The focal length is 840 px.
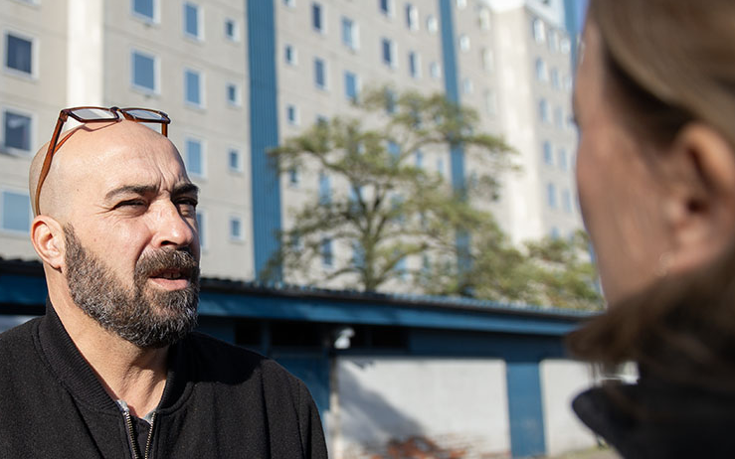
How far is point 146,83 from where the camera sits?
1133 inches

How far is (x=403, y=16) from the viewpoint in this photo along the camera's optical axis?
44.4 metres

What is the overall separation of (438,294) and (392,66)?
19.8 m

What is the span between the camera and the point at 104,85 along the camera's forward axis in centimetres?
2645

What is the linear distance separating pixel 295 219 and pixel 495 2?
36.3 m

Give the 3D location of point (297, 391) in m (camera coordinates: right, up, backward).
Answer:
(-0.21, -0.50, -2.56)

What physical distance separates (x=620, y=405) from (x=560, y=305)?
2943cm

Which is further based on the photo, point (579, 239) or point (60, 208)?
point (579, 239)

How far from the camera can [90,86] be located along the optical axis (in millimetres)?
26768

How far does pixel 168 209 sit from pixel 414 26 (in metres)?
44.2

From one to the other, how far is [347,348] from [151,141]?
1468cm

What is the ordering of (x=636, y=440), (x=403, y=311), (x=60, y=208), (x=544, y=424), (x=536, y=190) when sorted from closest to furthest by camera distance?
1. (x=636, y=440)
2. (x=60, y=208)
3. (x=403, y=311)
4. (x=544, y=424)
5. (x=536, y=190)

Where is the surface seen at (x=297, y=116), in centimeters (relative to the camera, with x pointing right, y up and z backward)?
(-293, 468, -3513)

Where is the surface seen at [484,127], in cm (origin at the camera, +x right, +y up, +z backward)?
(690, 604, -5156)

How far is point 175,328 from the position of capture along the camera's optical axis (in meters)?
2.29

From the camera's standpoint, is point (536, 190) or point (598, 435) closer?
point (598, 435)

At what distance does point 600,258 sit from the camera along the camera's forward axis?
2.66 feet

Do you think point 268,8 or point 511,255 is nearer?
point 511,255

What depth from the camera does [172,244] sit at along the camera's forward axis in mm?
2374

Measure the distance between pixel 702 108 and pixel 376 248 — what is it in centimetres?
2522

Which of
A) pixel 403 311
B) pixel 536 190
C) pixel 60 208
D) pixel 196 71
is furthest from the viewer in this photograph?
pixel 536 190

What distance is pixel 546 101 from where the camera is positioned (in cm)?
5666

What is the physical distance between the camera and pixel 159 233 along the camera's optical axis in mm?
2360
